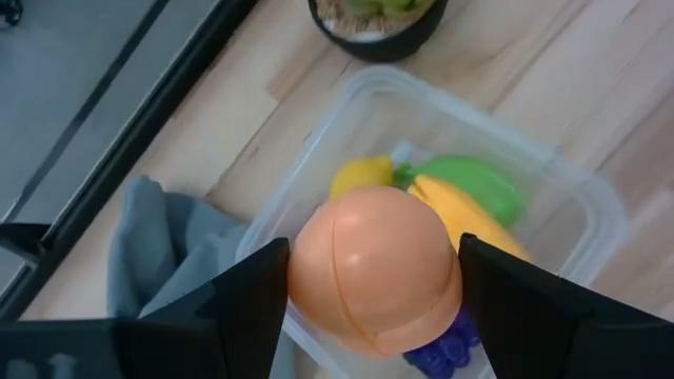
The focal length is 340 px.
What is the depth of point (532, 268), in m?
0.08
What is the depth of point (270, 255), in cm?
9.2
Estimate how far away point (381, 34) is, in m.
0.22
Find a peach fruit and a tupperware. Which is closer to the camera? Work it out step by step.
Peach fruit: pixel (374, 268), depth ≈ 8.8 cm
Tupperware: pixel (574, 211), depth ≈ 22.6 cm
Comparison: 8.8 < 22.6
Closer: peach fruit
